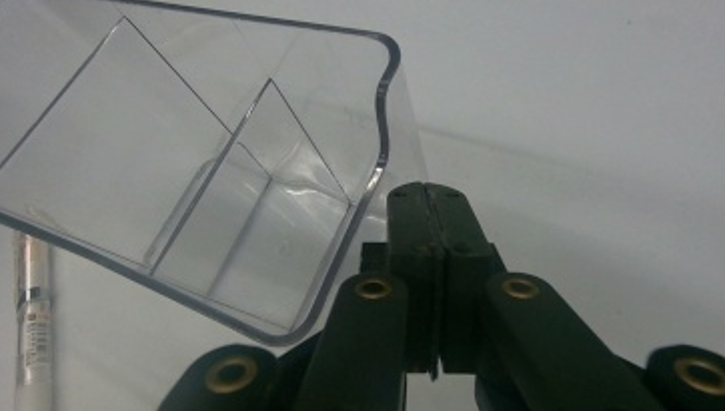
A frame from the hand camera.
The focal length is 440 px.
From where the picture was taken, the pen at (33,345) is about 200 millimetres away.
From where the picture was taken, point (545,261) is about 157 millimetres away.
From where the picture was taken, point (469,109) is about 195 millimetres away.
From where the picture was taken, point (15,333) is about 208 millimetres away.
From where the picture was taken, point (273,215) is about 198 millimetres away.
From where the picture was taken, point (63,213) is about 234 millimetres away.
